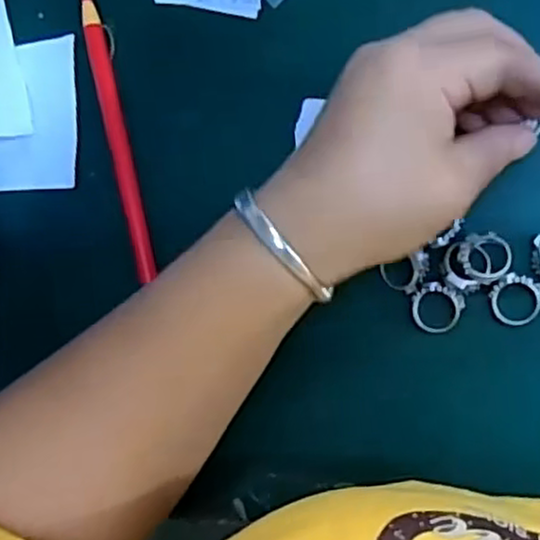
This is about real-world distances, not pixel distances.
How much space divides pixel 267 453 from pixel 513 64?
0.662 ft

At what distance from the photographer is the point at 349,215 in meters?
0.239

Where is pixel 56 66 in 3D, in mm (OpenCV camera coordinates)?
(-102, -100, 362)

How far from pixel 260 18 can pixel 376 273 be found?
131mm

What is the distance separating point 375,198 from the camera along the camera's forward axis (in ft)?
0.773

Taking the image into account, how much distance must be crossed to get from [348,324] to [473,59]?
0.433 ft

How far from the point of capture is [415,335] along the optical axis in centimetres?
31.0

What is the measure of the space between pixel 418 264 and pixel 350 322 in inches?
1.60

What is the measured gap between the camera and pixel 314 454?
0.332 meters

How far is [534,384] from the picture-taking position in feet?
0.972

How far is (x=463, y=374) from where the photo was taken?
30.8cm

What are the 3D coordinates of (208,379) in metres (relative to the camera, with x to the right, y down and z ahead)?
(-0.021, 0.040, 0.263)

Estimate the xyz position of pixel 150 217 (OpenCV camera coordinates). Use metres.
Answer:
(-0.055, -0.025, 0.345)

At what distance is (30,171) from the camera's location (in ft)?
1.191

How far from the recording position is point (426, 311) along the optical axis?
308mm

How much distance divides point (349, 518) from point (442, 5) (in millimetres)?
229

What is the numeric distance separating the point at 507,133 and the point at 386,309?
0.310ft

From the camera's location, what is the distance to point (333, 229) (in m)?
0.240
